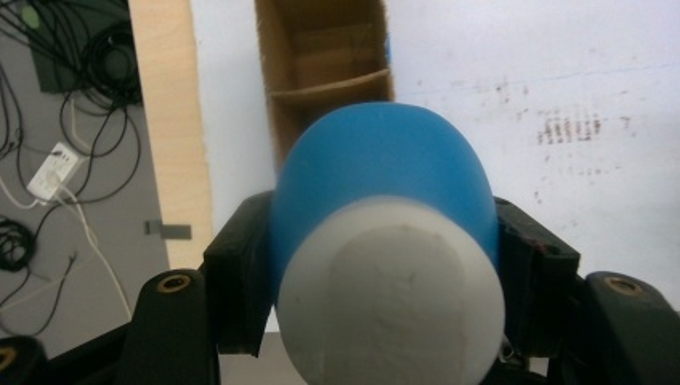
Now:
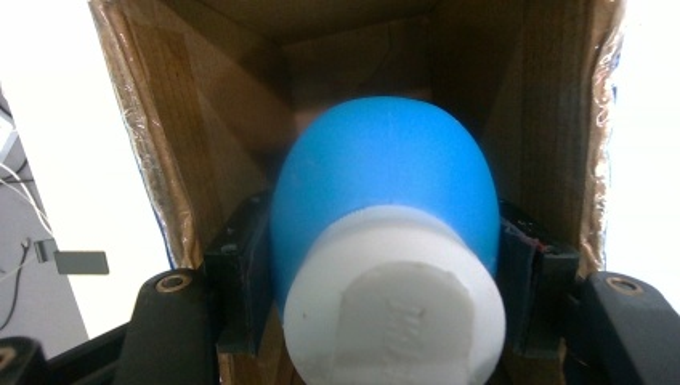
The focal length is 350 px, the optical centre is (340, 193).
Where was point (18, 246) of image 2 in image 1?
[66, 258]
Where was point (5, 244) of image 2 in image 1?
[55, 256]
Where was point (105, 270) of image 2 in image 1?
[189, 236]
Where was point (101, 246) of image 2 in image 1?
[189, 221]
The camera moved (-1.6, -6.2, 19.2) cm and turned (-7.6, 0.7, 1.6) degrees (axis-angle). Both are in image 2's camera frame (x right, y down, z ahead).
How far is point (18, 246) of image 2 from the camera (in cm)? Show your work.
Same point in image 1: (66, 258)
Lens distortion: small
Corrected for the turn = (66, 258) rotated by (7.6, -0.7, -1.6) degrees = (65, 219)
Shift in x = 65 - 18 = 47 px
Pixels from centre = 65 - 340 = -275 px
Depth = (focal length * move right - pixels from centre * move ahead) / shift = (350 * (-1.6) - (-275) * 19.2) / 47 = (-560 - (-5280)) / 47 = 4720 / 47 = 100.4 cm
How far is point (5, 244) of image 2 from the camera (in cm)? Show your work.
Same point in image 1: (55, 256)
Lens distortion: small
Corrected for the turn = (55, 256) rotated by (7.6, -0.7, -1.6) degrees = (54, 217)
Shift in x = 54 - 5 = 49 px
Pixels from centre = 54 - 340 = -286 px
Depth = (focal length * move right - pixels from centre * move ahead) / shift = (350 * (-1.6) - (-286) * 19.2) / 49 = (-560 - (-5491.2)) / 49 = 4931.2 / 49 = 100.6 cm
